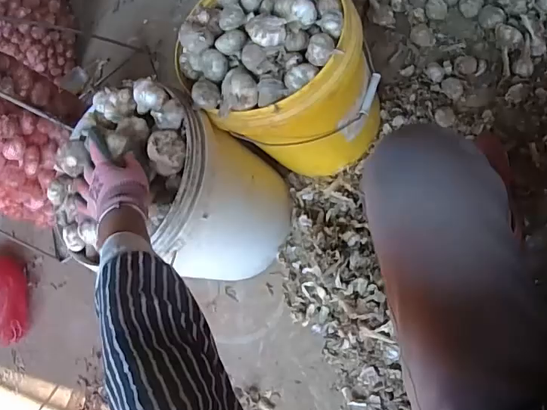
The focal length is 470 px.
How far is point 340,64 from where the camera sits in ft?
2.021

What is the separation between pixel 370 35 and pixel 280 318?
24.90 inches

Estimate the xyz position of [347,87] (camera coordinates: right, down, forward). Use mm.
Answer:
(108, -174, 663)

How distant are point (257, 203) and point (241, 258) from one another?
0.124m

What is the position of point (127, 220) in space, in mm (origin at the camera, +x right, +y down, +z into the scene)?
(-167, 16, 515)

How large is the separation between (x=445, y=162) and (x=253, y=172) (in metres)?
0.467

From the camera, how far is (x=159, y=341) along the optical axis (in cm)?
36.8

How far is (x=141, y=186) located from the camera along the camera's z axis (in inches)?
22.03

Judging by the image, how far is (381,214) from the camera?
41.1cm

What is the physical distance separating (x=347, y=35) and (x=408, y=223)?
13.71 inches

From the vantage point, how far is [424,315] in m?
0.405

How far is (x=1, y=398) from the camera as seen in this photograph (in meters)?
1.223

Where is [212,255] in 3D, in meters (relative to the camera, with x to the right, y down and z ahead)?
(-0.100, 0.083, 0.756)

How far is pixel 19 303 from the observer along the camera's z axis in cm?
121.3

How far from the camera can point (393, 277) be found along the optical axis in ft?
1.374

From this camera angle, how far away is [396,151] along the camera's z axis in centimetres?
39.6
